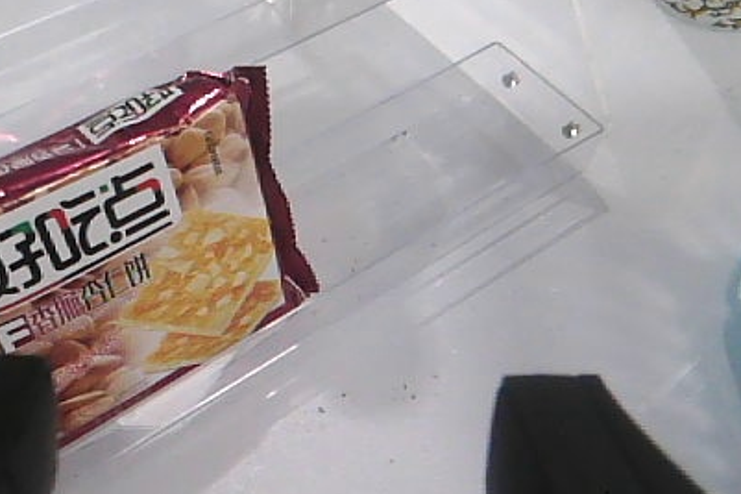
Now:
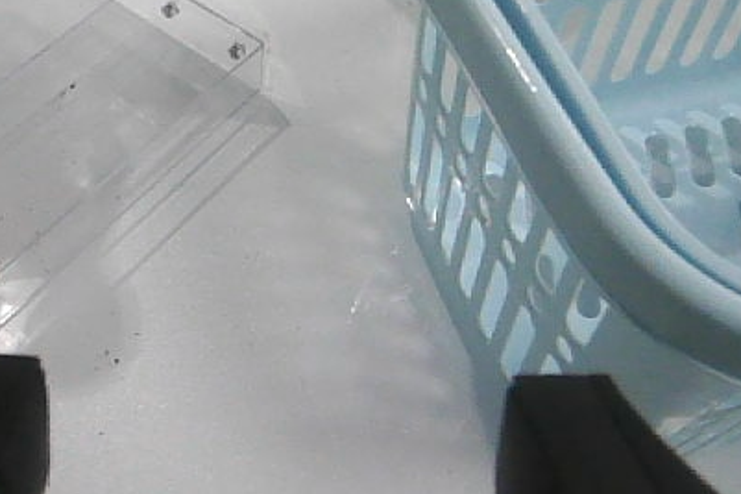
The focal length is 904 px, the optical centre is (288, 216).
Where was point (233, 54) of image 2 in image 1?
[567, 133]
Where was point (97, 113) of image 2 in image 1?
[422, 163]
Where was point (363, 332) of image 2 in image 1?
[660, 432]
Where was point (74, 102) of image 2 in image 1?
[403, 149]
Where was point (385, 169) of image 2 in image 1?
[703, 276]
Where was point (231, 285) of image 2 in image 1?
[531, 353]
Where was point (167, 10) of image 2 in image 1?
[507, 80]
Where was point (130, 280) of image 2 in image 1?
[434, 324]
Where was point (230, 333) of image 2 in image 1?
hidden
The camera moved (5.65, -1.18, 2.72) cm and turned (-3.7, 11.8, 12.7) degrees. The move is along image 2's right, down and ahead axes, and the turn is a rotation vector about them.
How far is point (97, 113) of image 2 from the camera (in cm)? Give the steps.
Match in image 1: (422, 163)
Lens distortion: small
Corrected for the turn = (422, 163) rotated by (3.7, -11.8, -12.7) degrees = (215, 97)
Disparity in x = 215 − 97 = 118 px
Pixels from centre = 215 − 288 = -73 px
Depth = (focal length × move right − pixels from centre × move ahead) ÷ disparity = (904 × 5.65 − (-73) × 2.72) ÷ 118 = (5107.6 − (-198.56)) ÷ 118 = 5306.16 ÷ 118 = 45.0 cm
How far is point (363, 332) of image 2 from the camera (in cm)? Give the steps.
Match in image 1: (660, 432)
Lens distortion: small
Corrected for the turn = (660, 432) rotated by (3.7, -11.8, -12.7) degrees = (484, 299)
Disparity in x = 484 − 363 = 121 px
Pixels from centre = 484 − 288 = 196 px
Depth = (focal length × move right − pixels from centre × move ahead) ÷ disparity = (904 × 5.65 − 196 × 2.72) ÷ 121 = (5107.6 − 533.12) ÷ 121 = 4574.48 ÷ 121 = 37.8 cm
